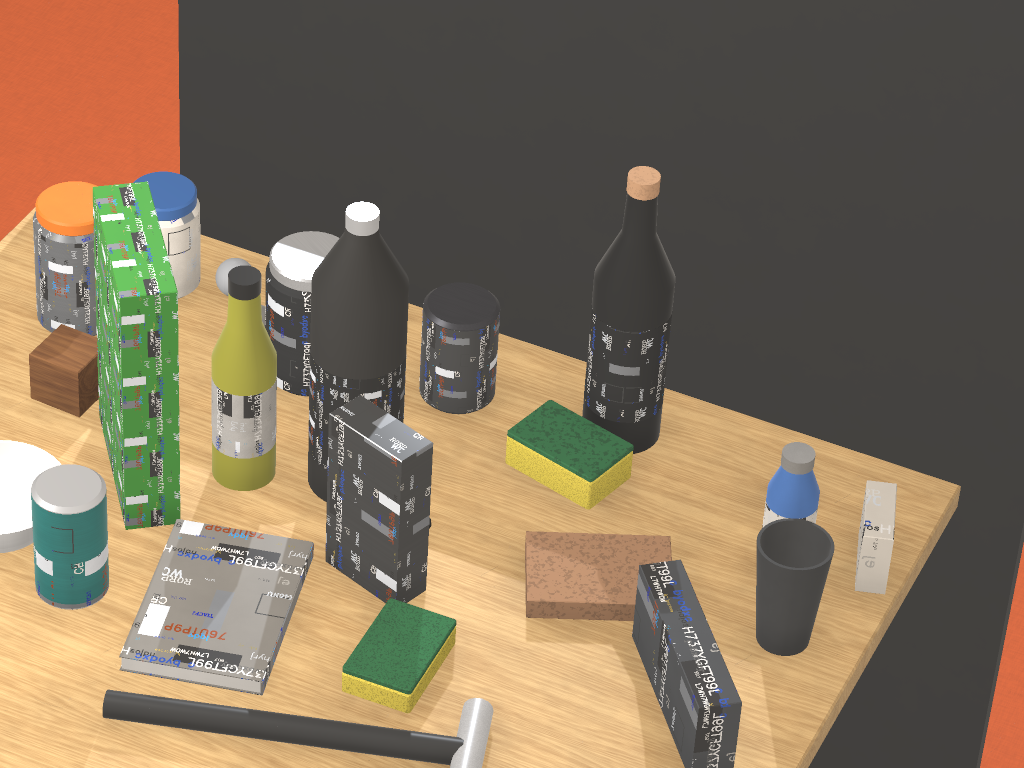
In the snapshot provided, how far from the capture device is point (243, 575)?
122.13 inches

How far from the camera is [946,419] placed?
3.605 metres

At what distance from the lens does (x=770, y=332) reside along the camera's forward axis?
11.948 ft

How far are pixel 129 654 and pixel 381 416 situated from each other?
0.998ft

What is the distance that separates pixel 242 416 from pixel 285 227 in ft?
2.391

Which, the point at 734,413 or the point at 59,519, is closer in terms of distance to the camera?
the point at 59,519

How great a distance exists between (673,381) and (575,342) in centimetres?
11.8

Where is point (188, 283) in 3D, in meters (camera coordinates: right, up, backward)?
(-0.323, 0.100, -3.430)

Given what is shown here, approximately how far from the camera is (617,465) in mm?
3226

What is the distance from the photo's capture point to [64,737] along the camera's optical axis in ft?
9.696

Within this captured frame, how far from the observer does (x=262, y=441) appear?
318.8 centimetres

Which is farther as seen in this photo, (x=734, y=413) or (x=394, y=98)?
(x=394, y=98)

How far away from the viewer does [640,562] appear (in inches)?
123.48

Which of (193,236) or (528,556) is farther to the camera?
(193,236)

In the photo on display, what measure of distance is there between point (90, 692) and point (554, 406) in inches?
21.71

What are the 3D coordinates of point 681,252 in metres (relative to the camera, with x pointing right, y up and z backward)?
(0.179, 0.139, -3.633)

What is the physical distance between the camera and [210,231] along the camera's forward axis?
391.4cm
